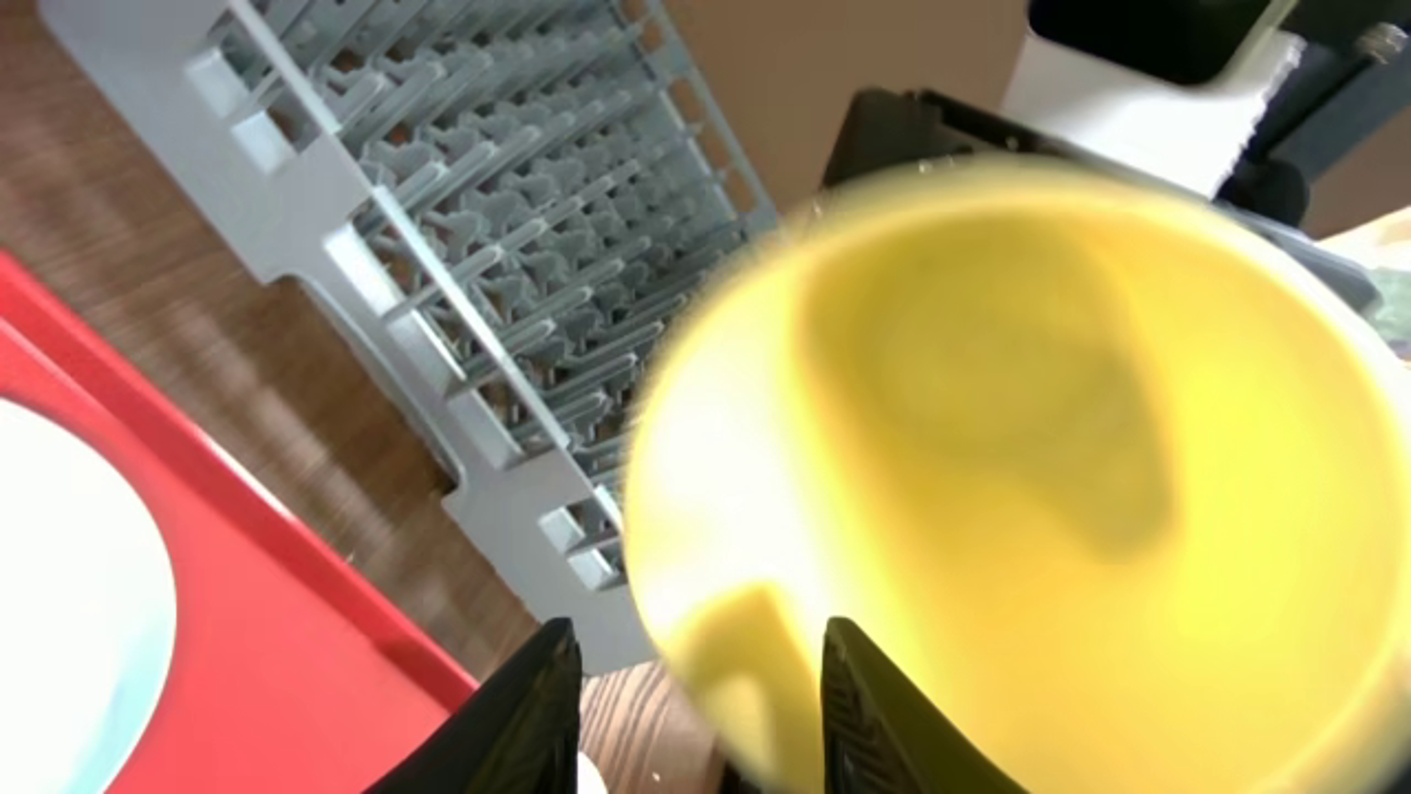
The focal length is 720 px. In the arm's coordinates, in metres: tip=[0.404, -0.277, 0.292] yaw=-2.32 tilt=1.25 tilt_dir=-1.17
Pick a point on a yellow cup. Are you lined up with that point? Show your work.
Yellow cup: pixel (1105, 565)
Spot straight below the gripper: (40, 786)
Gap right in the image ≈ 0.049 m
Gap up in the image ≈ 0.017 m
Image right, in the arm's axes = (cos(yaw), sin(yaw)) = (cos(-2.32), sin(-2.32)) = (-0.681, -0.732)
Image up, in the arm's axes = (-sin(yaw), cos(yaw)) = (0.732, -0.681)
Move = gap right × image right + gap up × image up = 0.049 × (-0.681, -0.732) + 0.017 × (0.732, -0.681) = (-0.021, -0.047) m
Goal = tip + move = (0.404, -0.277) + (-0.021, -0.047) = (0.383, -0.324) m
Length of the move = √((-0.021)² + (-0.047)²) = 0.051 m
Lined up (within 0.02 m)? 0.051 ≥ 0.02, so no
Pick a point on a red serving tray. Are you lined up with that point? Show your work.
Red serving tray: pixel (311, 691)
Spot straight below the gripper: (40, 786)
Gap right in the image ≈ 0.084 m
Gap up in the image ≈ 0.046 m
Image right, in the arm's axes = (cos(yaw), sin(yaw)) = (cos(-2.32), sin(-2.32)) = (-0.681, -0.732)
Image up, in the arm's axes = (-sin(yaw), cos(yaw)) = (0.732, -0.681)
Move = gap right × image right + gap up × image up = 0.084 × (-0.681, -0.732) + 0.046 × (0.732, -0.681) = (-0.024, -0.093) m
Goal = tip + move = (0.404, -0.277) + (-0.024, -0.093) = (0.380, -0.370) m
Length of the move = √((-0.024)² + (-0.093)²) = 0.096 m
Lined up (within 0.02 m)? 0.096 ≥ 0.02, so no
